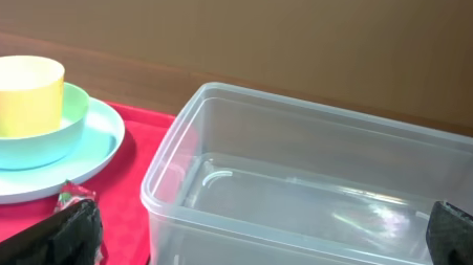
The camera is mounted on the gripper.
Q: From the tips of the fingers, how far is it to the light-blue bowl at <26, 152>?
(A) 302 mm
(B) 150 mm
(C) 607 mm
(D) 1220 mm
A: A
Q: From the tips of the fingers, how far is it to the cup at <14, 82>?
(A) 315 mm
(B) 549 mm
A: A
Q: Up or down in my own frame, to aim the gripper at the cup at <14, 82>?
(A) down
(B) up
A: A
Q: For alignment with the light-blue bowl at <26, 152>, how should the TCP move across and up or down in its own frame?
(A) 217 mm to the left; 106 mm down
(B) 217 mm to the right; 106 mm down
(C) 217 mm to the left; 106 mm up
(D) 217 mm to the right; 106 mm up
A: A
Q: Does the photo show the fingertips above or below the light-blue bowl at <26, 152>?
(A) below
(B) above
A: A
